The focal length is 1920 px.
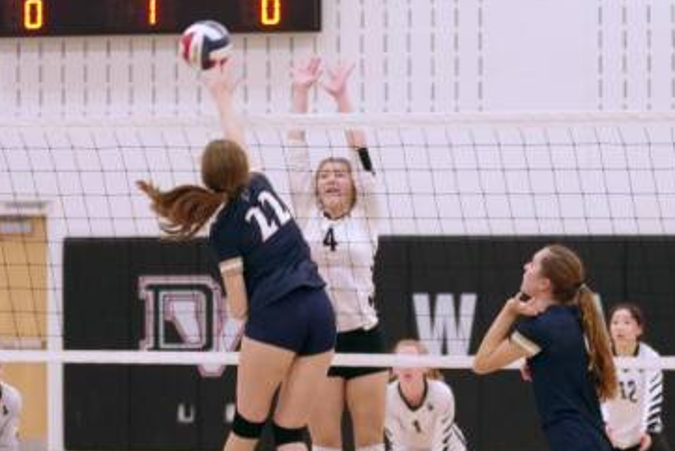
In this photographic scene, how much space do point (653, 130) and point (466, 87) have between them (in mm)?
1988

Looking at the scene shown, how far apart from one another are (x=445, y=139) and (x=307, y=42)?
1760mm

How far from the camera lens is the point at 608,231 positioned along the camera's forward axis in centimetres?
1935

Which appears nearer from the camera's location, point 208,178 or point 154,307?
point 208,178

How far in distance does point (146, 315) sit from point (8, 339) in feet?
4.84

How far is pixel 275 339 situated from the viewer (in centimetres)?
810

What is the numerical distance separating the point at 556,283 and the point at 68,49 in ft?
41.4

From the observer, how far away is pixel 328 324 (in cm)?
824

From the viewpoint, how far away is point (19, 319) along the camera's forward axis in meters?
20.4

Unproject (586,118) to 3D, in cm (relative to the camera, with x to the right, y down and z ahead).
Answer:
(127, -54, 981)

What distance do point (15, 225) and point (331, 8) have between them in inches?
164

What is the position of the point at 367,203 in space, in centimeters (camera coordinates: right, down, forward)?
(15, -11, 945)

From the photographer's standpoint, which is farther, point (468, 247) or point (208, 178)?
point (468, 247)

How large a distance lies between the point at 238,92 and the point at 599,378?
12.3 metres

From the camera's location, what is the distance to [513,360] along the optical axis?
27.2 ft

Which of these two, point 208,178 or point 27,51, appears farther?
point 27,51

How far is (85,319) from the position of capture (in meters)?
20.4

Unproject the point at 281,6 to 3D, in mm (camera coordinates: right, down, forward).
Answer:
(-542, -2112, 18629)

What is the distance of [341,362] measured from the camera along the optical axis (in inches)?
374

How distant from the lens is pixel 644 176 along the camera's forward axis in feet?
63.1

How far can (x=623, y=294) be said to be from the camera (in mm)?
19130
